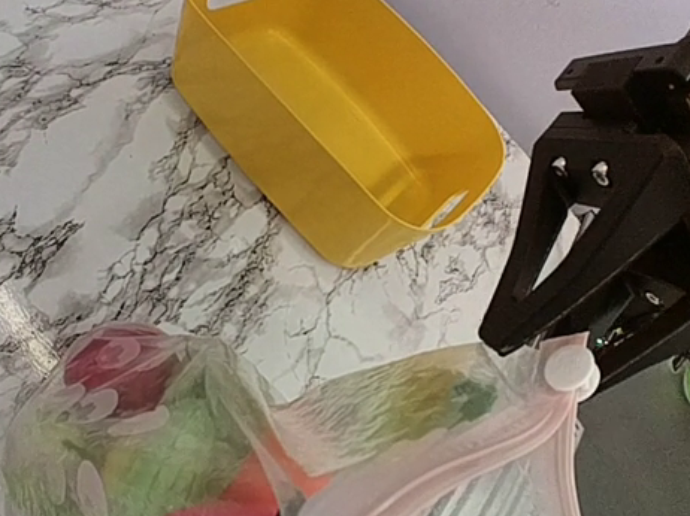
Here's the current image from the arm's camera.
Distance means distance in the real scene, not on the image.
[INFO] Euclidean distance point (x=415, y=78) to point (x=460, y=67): 27.3 cm
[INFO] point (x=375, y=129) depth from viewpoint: 55.6 cm
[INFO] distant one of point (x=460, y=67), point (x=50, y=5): point (x=460, y=67)
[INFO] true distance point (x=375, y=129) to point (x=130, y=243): 30.4 cm
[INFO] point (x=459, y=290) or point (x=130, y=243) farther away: point (x=459, y=290)
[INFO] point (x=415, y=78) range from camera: 50.3 cm
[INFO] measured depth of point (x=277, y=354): 40.0 cm
